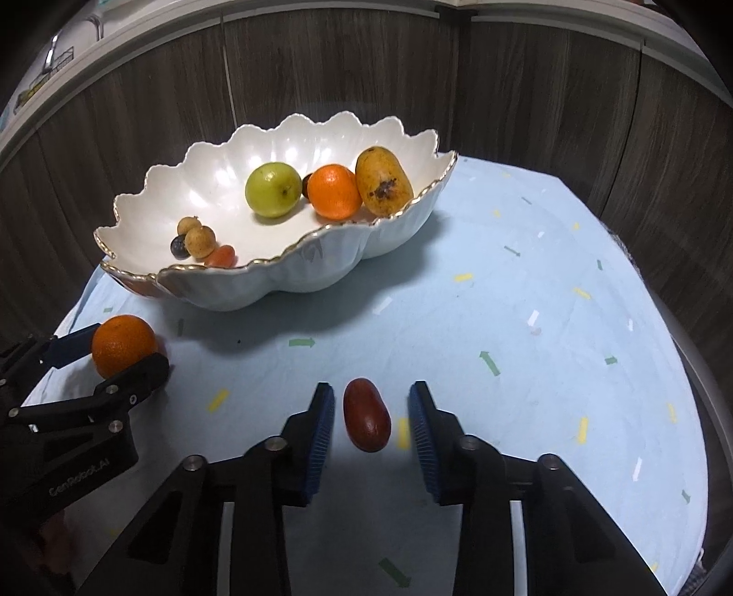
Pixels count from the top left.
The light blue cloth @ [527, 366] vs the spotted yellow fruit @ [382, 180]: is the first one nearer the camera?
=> yes
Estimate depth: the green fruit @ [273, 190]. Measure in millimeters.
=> about 195 millimeters
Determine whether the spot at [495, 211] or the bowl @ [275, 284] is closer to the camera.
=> the bowl @ [275, 284]
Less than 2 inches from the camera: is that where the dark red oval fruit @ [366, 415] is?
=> no
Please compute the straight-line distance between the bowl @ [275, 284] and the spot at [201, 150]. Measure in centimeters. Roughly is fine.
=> about 25 centimeters
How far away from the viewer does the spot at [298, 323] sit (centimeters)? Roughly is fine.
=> about 16 centimeters
